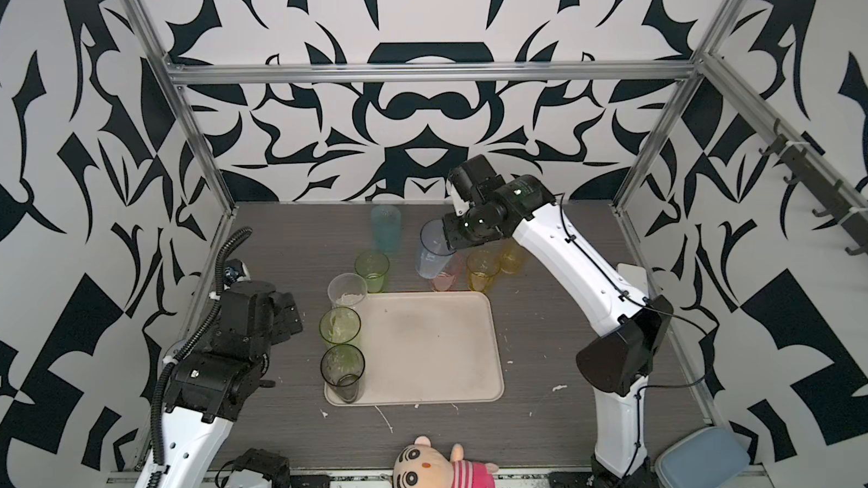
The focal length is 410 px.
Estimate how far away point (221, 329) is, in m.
0.517
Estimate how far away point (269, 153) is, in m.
1.150
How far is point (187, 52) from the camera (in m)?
0.928
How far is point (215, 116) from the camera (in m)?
1.056
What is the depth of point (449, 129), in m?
1.104
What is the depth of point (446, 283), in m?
1.035
